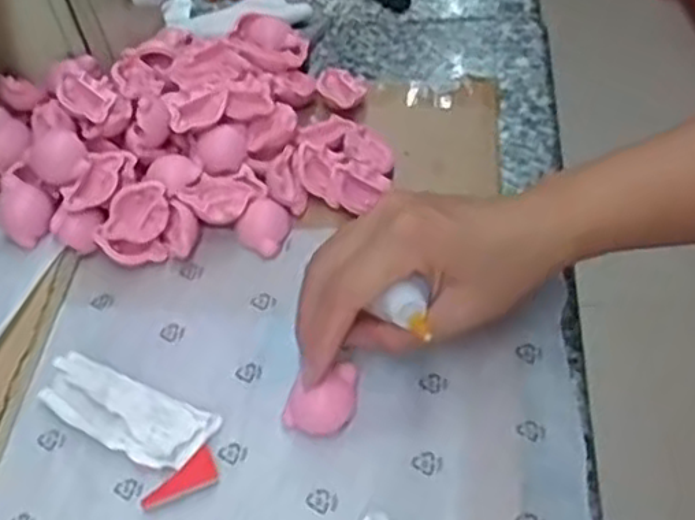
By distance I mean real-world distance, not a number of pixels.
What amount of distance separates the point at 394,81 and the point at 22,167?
225 mm

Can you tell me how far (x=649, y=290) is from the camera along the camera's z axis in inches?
23.99

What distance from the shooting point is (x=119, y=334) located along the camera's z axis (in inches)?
16.74

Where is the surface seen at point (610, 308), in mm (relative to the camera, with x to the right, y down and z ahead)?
(184, 34, 622)

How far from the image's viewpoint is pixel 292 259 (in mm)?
443

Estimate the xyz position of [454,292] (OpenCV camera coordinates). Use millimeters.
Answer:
(44, 13, 360)

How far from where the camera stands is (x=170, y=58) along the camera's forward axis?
508mm

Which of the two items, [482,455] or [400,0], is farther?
[400,0]

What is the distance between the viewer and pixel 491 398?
15.01 inches

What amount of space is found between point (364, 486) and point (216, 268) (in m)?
0.142

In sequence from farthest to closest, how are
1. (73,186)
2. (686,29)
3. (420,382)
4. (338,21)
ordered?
(686,29) > (338,21) > (73,186) > (420,382)

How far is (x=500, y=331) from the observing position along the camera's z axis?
0.402 m

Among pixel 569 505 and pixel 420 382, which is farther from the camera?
pixel 420 382

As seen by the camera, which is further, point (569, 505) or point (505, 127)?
point (505, 127)

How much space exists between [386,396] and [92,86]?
227 mm

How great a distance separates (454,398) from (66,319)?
0.196m

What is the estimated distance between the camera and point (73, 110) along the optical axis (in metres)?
0.449

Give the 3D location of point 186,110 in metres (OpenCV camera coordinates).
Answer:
(-0.085, -0.079, 0.460)

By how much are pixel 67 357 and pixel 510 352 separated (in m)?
0.206

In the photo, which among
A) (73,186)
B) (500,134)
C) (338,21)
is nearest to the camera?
(73,186)

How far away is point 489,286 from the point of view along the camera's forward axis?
362mm

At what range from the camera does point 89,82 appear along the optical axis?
0.459 m

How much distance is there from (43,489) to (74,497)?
0.053 feet
